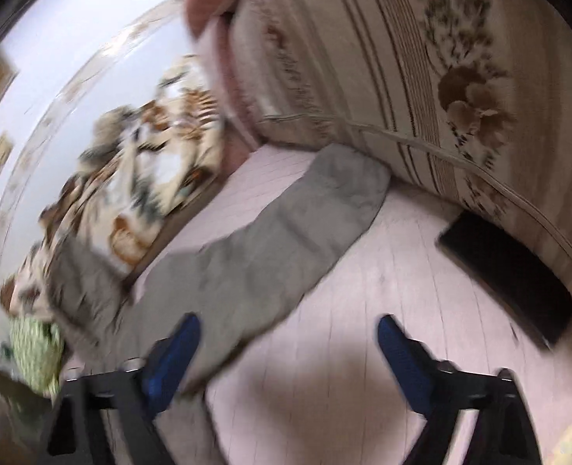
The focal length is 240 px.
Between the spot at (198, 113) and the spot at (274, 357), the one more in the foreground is the spot at (274, 357).
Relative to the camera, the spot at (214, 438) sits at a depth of 194 mm.
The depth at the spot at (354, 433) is 151 mm.
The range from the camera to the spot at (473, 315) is 160 mm.
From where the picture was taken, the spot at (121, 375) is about 59 mm away.
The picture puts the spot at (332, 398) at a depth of 183 mm.
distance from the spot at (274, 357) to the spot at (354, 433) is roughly 123 mm
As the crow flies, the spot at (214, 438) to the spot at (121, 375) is 234 mm.
